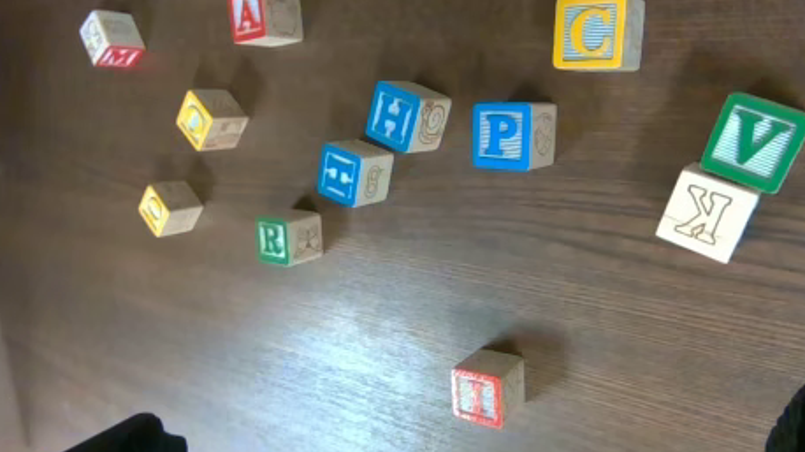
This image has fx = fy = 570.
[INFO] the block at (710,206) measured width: 30 mm
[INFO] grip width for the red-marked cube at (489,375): 40 mm
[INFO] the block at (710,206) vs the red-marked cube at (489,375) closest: The block
